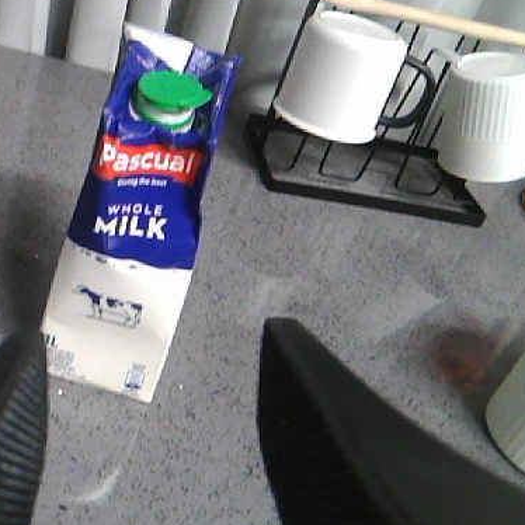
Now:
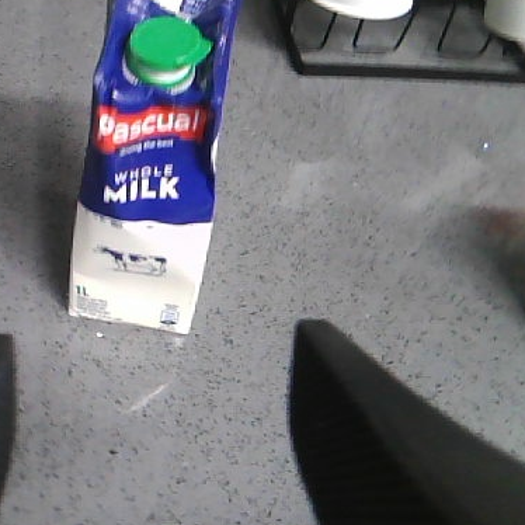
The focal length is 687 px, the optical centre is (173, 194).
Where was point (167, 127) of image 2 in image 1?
[163, 166]
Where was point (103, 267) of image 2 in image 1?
[78, 312]
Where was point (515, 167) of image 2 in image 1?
[466, 294]
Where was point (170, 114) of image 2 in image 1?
[167, 154]
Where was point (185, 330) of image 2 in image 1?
[148, 398]
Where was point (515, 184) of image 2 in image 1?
[467, 308]
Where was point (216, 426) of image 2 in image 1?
[173, 494]
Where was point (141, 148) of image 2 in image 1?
[136, 182]
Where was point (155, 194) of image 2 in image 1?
[142, 233]
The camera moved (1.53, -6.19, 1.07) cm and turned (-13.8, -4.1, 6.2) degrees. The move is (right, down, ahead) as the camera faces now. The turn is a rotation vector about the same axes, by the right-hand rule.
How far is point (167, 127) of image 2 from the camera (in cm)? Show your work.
Same point in image 1: (163, 166)
Lens distortion: small
Without the rotation = (163, 166) rotated by (13.8, 4.1, -6.2) degrees = (201, -6)
Disparity in y = -6 - 127 = -133 px
Pixels from centre = -6 - 194 = -200 px
Depth = (focal length * move down - pixels from centre * move ahead) / disparity = (687 * (-6.19) - (-200) * 1.07) / (-133) = (-4252.53 - (-214)) / (-133) = -4038.53 / (-133) = 30.4 cm
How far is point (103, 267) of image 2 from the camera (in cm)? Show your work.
Same point in image 1: (78, 312)
Lens distortion: small
Without the rotation = (78, 312) rotated by (13.8, 4.1, -6.2) degrees = (133, 152)
Disparity in y = 152 - 267 = -115 px
Pixels from centre = 152 - 194 = -42 px
Depth = (focal length * move down - pixels from centre * move ahead) / disparity = (687 * (-6.19) - (-42) * 1.07) / (-115) = (-4252.53 - (-44.94)) / (-115) = -4207.59 / (-115) = 36.6 cm
